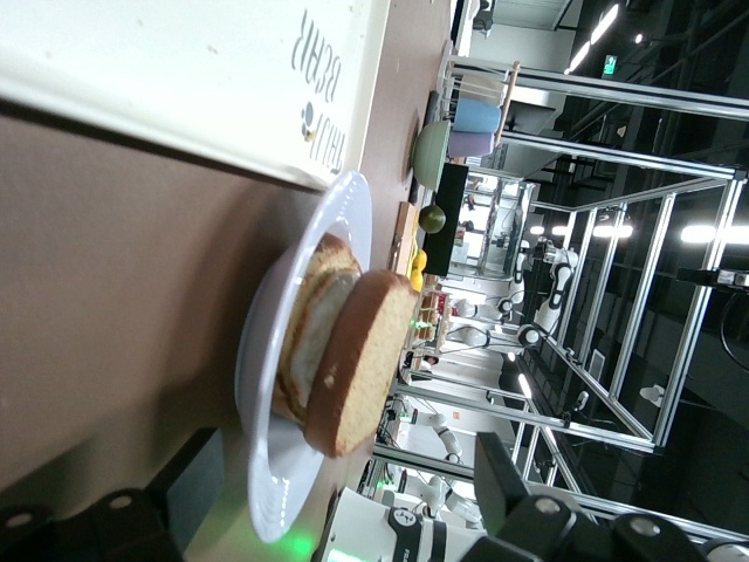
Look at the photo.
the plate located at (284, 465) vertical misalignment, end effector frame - 6cm down
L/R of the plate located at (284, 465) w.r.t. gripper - left
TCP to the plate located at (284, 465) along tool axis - 11cm
